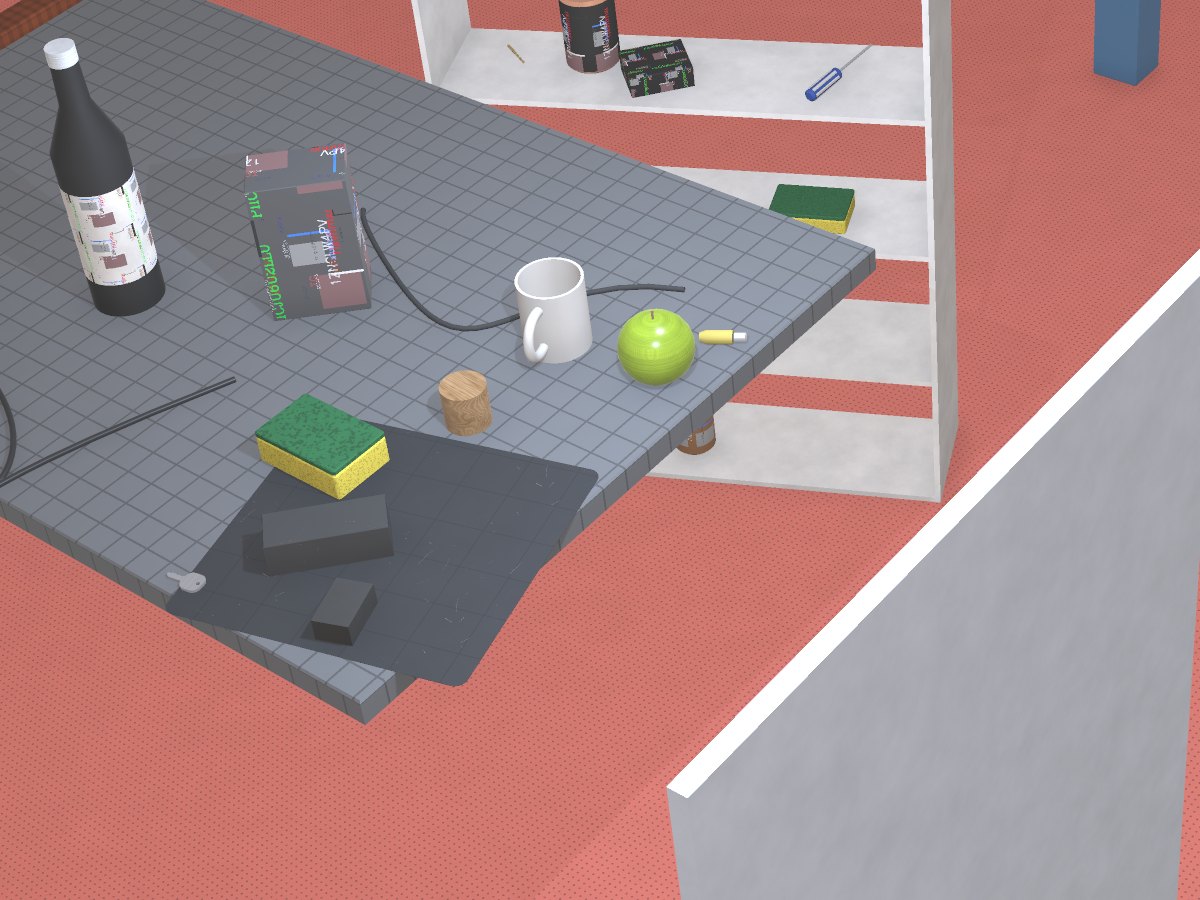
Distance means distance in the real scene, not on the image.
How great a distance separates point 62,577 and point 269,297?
1.294 m

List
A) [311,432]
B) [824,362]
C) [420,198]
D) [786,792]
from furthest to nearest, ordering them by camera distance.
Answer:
1. [824,362]
2. [420,198]
3. [311,432]
4. [786,792]

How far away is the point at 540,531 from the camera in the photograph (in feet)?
7.422

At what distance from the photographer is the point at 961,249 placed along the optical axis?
4.068 m

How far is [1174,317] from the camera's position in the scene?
222.7 centimetres

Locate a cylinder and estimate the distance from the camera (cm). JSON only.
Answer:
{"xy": [465, 403], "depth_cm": 235.1}

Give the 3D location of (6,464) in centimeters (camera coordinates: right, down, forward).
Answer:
(-57.2, 1.4, 240.8)

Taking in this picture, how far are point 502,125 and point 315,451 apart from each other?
604 mm

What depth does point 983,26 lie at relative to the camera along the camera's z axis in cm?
457.8

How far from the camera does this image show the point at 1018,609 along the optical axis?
2187mm

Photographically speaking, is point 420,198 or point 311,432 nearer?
point 311,432

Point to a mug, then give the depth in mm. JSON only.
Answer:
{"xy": [553, 310], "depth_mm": 2406}

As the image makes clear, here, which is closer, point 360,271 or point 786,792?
point 786,792

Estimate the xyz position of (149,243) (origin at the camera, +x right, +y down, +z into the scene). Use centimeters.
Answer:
(-46.1, -21.2, 256.1)

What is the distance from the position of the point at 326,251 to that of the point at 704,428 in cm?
128.7

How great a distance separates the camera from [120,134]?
2.489 metres

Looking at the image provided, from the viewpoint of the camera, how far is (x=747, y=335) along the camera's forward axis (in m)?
2.436

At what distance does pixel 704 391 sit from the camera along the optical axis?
2390mm

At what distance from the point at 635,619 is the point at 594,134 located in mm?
1240
